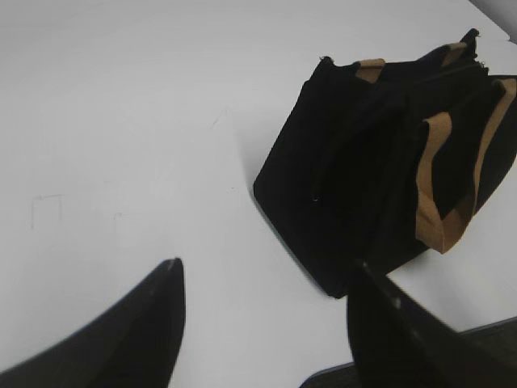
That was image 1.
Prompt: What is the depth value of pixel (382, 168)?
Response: 29.1 centimetres

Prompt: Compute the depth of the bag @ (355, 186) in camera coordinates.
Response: 30.9 centimetres

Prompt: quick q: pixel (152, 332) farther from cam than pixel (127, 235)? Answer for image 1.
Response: nope

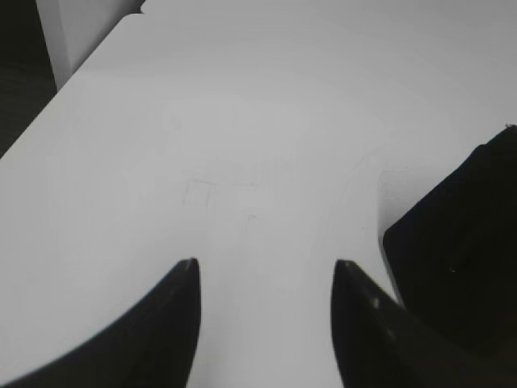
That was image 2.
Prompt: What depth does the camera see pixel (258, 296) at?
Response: 31.9 centimetres

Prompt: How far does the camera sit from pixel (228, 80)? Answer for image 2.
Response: 50.9 centimetres

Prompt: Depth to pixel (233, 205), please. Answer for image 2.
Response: 37.8 centimetres

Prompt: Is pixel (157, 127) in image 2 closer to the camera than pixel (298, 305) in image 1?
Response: nope

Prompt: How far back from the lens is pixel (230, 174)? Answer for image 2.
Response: 40.3 centimetres

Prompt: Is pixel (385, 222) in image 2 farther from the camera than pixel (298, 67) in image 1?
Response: nope

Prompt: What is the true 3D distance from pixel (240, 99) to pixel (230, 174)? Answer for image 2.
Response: 12.7 centimetres

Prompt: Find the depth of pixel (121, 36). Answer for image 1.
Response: 53.9 centimetres

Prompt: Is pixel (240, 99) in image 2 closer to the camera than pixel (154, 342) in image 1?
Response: nope

